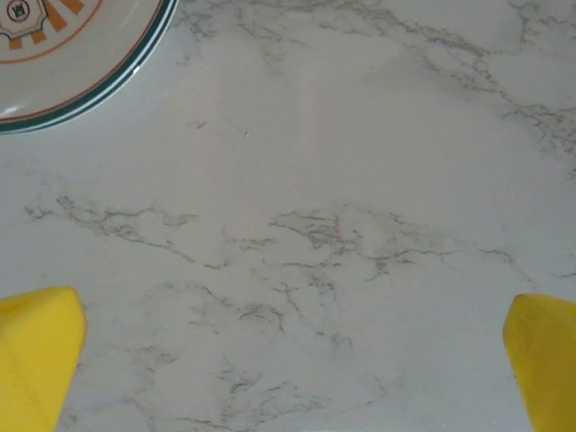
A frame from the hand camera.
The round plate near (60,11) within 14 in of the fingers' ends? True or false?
True
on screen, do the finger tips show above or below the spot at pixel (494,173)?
Below
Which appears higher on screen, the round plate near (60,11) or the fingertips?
The round plate near (60,11)
